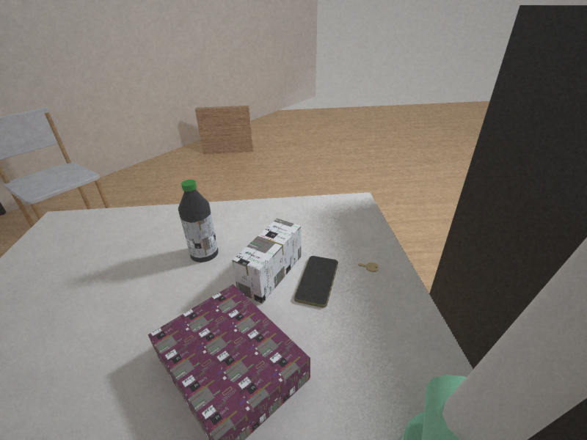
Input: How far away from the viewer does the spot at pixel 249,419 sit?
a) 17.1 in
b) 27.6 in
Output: a
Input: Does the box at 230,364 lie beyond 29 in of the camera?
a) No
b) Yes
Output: a
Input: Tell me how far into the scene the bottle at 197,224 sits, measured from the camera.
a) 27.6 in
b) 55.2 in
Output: a
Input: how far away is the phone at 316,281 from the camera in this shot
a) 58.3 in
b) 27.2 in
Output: b
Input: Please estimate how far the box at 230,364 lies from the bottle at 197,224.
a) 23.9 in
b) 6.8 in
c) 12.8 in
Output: c
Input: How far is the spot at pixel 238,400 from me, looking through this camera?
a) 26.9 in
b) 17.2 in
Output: b
